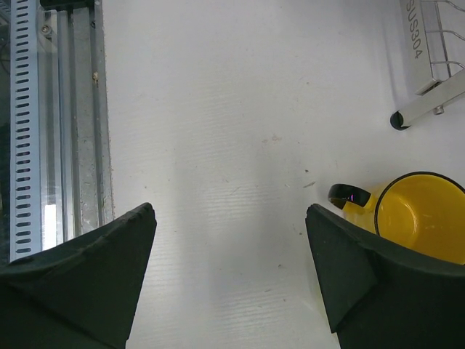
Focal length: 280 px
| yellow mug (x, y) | (425, 219) |
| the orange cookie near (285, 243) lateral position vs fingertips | Orange cookie not visible. |
